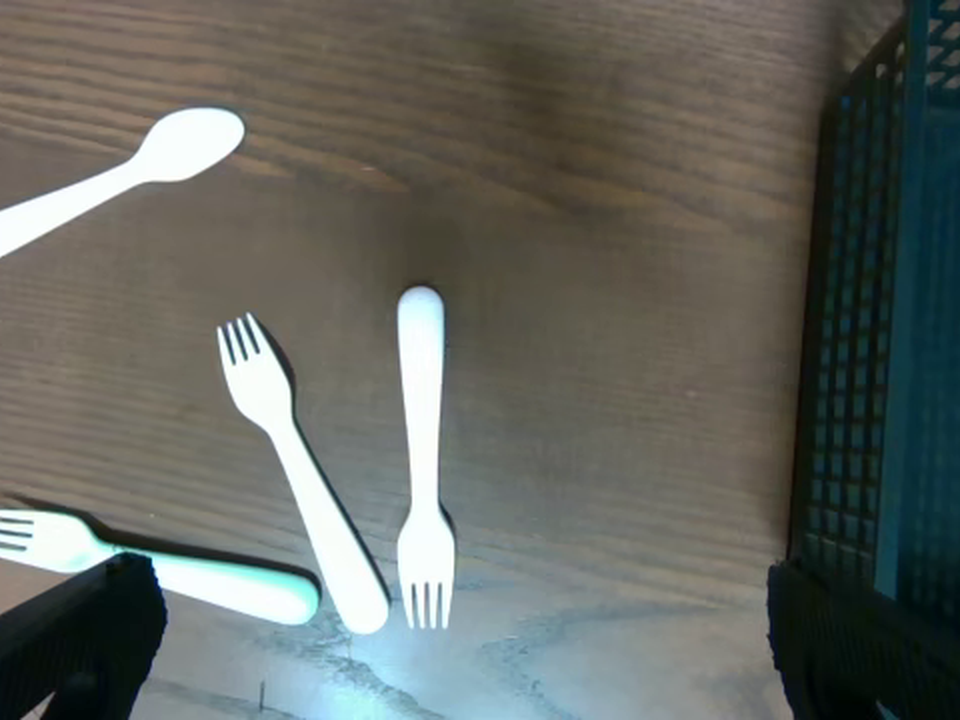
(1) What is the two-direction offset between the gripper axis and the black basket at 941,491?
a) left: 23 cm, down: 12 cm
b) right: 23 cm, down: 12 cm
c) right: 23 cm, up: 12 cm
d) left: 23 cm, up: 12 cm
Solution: b) right: 23 cm, down: 12 cm
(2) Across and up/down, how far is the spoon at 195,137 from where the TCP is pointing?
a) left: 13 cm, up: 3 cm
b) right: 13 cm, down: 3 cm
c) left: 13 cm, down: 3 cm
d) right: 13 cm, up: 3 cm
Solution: a) left: 13 cm, up: 3 cm
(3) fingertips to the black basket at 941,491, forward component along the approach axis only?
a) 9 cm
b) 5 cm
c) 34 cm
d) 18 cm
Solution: d) 18 cm
